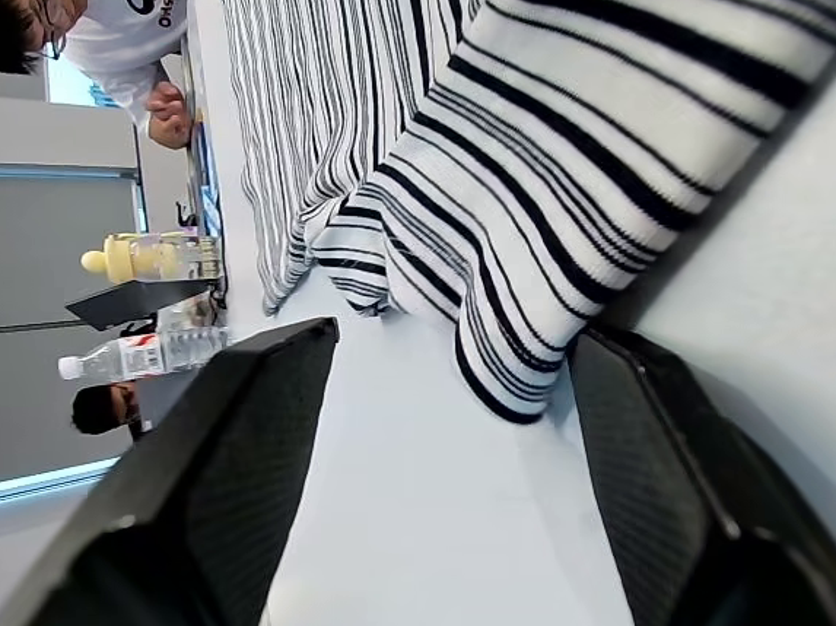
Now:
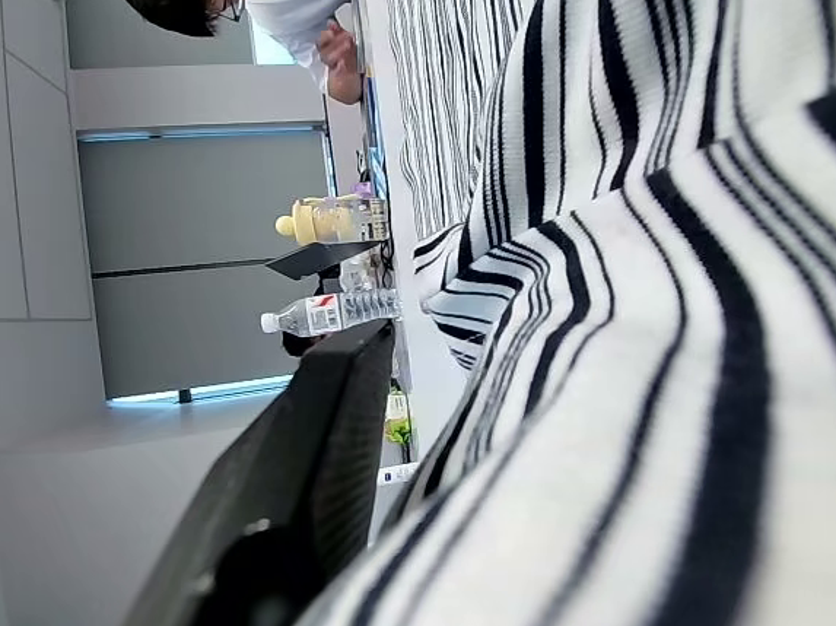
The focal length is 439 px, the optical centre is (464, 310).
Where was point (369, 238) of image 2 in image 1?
[199, 277]
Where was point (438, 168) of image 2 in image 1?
[280, 177]
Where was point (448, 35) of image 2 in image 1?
[286, 73]
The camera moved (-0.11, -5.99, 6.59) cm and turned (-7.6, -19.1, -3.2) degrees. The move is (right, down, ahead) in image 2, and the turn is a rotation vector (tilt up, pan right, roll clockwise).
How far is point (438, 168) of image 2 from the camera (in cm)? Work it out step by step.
Match in image 1: (280, 177)
Lens distortion: small
Corrected for the turn = (280, 177) rotated by (7.6, 19.1, 3.2) degrees = (440, 117)
Disparity in y = 117 − 168 = -51 px
Pixels from centre = 117 − 310 = -193 px
Depth = (focal length × move down − pixels from centre × move ahead) / disparity = (439 × (-5.99) − (-193) × 6.59) / (-51) = (-2629.61 − (-1271.87)) / (-51) = -1357.74 / (-51) = 26.6 cm
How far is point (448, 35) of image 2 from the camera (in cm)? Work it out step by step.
Match in image 1: (286, 73)
Lens distortion: small
Corrected for the turn = (286, 73) rotated by (7.6, 19.1, 3.2) degrees = (448, 6)
Disparity in y = 6 − 35 = -29 px
Pixels from centre = 6 − 310 = -304 px
Depth = (focal length × move down − pixels from centre × move ahead) / disparity = (439 × (-5.99) − (-304) × 6.59) / (-29) = (-2629.61 − (-2003.36)) / (-29) = -626.25 / (-29) = 21.6 cm
